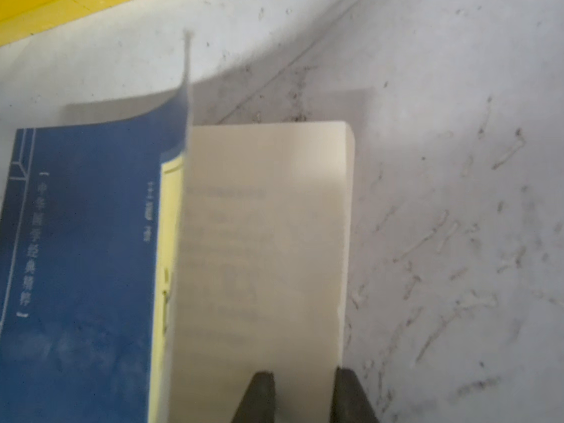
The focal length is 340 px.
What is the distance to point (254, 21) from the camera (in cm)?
12.2

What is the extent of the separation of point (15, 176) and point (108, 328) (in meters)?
0.068

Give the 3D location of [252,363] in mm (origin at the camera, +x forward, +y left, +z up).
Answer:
(90, 8, -37)

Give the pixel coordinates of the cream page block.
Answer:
(267, 242)

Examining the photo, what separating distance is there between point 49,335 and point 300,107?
0.109 metres

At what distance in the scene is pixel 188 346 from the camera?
98mm

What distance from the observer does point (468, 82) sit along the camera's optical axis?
0.093 meters

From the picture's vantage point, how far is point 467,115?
0.092m

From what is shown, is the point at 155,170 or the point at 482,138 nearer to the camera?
the point at 482,138

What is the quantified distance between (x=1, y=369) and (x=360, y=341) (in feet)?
0.395

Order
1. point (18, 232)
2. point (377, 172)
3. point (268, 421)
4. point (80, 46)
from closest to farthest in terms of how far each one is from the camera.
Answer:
point (268, 421) → point (377, 172) → point (18, 232) → point (80, 46)

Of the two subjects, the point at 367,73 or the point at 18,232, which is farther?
the point at 18,232

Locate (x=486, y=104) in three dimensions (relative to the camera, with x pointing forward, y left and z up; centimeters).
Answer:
(9.1, -5.8, 2.9)

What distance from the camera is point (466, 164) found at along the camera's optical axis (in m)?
0.092

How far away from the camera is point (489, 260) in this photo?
0.088 m

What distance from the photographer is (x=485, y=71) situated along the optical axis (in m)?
0.091

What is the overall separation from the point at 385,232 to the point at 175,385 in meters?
0.072

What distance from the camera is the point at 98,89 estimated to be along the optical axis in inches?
5.92
